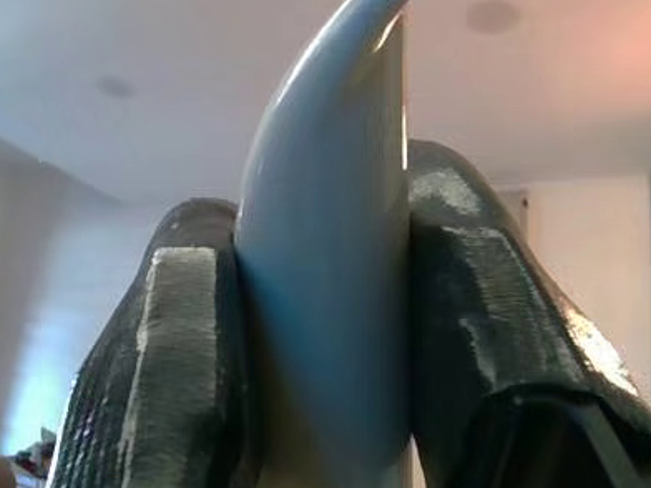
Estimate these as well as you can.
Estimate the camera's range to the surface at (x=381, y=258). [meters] ~0.073 m
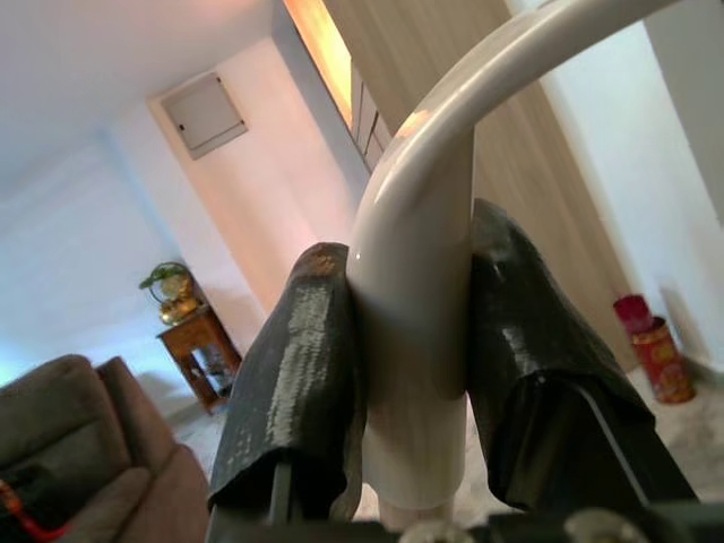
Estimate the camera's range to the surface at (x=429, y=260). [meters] ~0.068 m
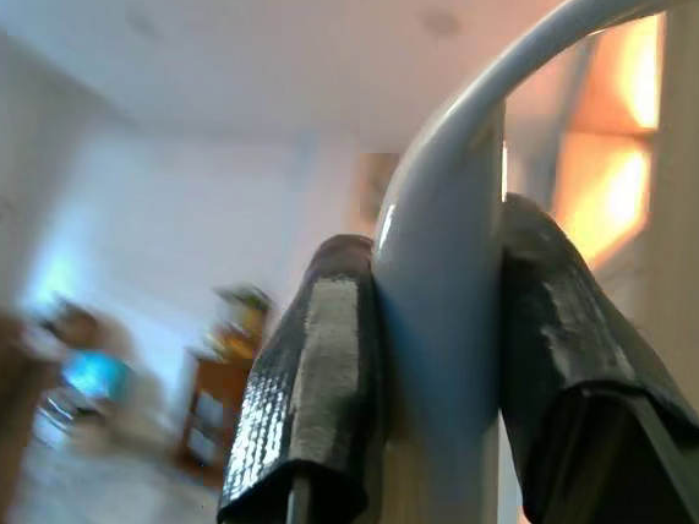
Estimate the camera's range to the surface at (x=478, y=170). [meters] ~0.069 m
